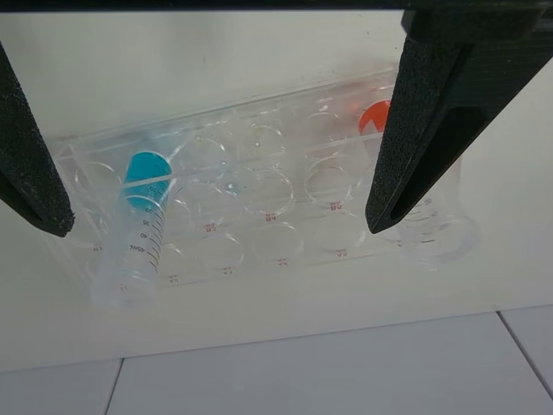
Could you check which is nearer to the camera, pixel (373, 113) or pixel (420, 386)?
pixel (373, 113)
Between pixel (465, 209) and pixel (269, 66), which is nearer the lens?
pixel (269, 66)
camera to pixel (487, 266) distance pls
36.0 centimeters
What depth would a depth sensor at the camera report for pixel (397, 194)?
9.7 centimeters
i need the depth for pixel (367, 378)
35.5 centimeters
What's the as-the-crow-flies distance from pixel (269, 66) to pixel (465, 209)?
20.3 centimeters
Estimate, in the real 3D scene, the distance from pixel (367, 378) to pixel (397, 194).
31.0 centimeters
